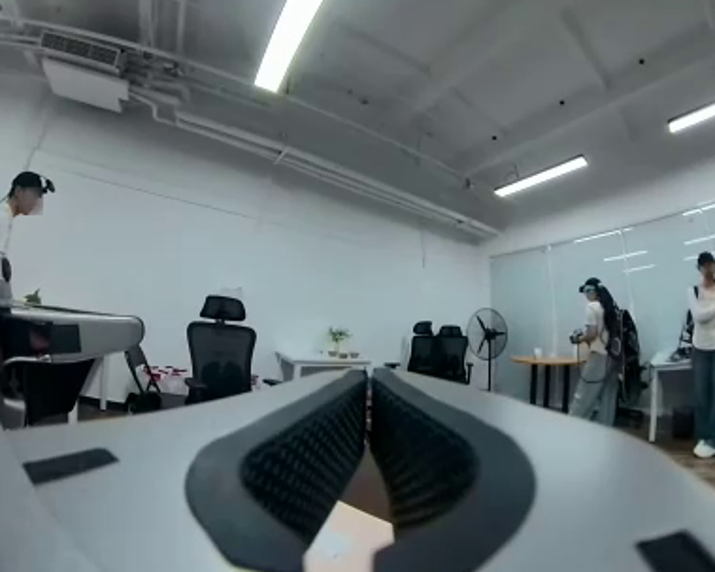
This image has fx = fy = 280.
The surface at (204, 19) from the surface at (625, 182), distance? Use feet. Digits only. -> 17.4
How far is the surface at (204, 19) from where the picture was taken? Use feet. Digits only. -> 5.9
For this image, is the camera closer to the surface at (282, 185) or not, when compared with the surface at (410, 65)? -> nope
Which sits further from the lens, the surface at (410, 131) or the surface at (285, 106)? -> surface at (410, 131)
Distance from the surface at (282, 185) to the surface at (410, 248)? Use feet. Digits only. -> 6.5
